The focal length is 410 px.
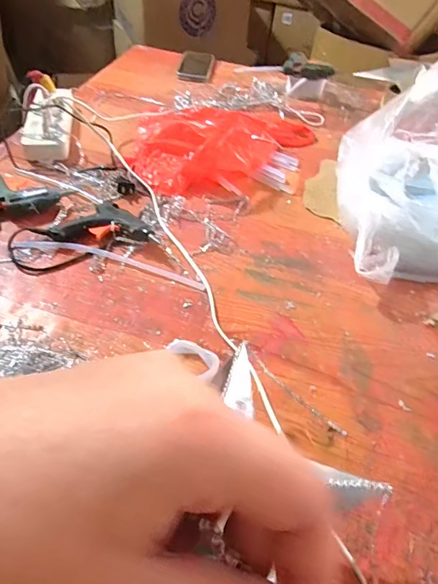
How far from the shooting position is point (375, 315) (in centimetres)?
51.9

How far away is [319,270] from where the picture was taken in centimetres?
57.3

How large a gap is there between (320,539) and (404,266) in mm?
515

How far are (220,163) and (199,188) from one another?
0.059 meters

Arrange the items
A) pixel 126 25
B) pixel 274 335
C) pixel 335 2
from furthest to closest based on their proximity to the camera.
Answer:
pixel 126 25
pixel 335 2
pixel 274 335

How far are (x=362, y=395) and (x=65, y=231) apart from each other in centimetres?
44.2

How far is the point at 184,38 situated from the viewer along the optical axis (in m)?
2.126

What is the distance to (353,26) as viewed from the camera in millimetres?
2087

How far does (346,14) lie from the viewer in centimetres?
205.9

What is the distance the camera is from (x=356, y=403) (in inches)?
16.96

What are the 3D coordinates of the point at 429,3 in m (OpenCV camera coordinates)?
(0.883, -1.208, 1.722)

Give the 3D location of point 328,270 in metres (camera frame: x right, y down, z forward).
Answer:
(0.153, -0.029, 0.575)

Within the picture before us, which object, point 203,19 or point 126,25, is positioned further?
point 126,25

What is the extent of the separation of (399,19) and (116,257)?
1.960 m

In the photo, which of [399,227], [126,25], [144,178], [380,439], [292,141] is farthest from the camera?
[126,25]

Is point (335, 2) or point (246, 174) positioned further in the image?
point (335, 2)

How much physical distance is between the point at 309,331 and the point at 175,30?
2121mm

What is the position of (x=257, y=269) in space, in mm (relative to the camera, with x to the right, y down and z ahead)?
(52, -30, 566)

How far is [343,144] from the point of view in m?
0.643

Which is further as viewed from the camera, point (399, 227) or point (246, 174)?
point (246, 174)

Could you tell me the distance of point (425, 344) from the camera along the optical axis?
1.614 feet

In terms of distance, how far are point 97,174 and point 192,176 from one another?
0.164 meters

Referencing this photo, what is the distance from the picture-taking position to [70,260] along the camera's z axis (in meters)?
0.553
